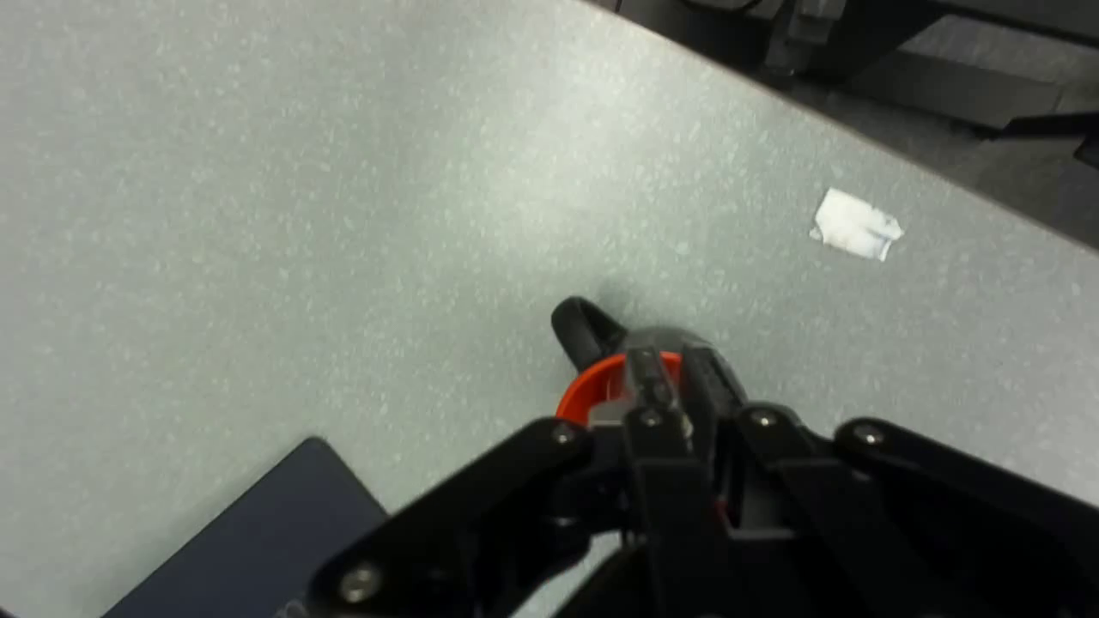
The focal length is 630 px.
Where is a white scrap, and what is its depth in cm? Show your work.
Pixel: (856, 228)
Opposite edges: (818, 210), (891, 243)
Span in pixels = sqrt((891 - 818)^2 + (243 - 210)^2) = 80 px
True span: about 3.8 cm
Depth = focal length * true span / span in pixels = 630 * 3.8 / 80 = 29.9 cm
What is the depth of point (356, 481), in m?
0.418
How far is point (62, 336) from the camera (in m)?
0.453
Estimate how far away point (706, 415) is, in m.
0.145
